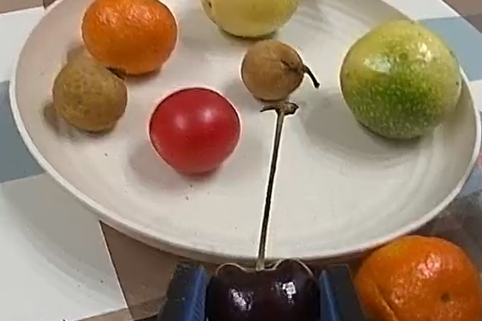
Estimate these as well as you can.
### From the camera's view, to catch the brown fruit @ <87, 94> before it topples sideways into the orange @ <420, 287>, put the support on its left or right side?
Right.

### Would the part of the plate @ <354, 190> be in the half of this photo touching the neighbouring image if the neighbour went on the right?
Yes.

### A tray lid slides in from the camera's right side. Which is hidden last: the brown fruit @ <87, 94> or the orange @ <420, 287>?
The brown fruit.

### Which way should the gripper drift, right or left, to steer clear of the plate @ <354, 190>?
Left.

